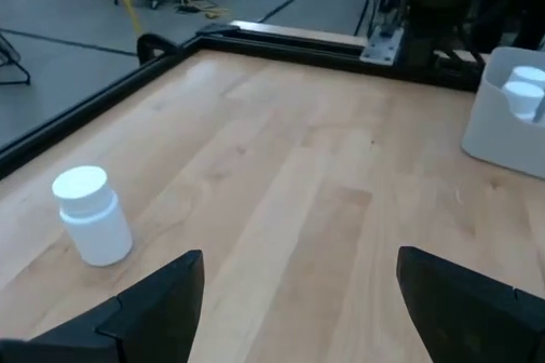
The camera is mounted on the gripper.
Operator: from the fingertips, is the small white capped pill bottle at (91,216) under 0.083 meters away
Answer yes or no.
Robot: No
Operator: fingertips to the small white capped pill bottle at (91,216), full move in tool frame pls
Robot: Left by 0.131 meters, down by 0.038 meters and forward by 0.124 meters
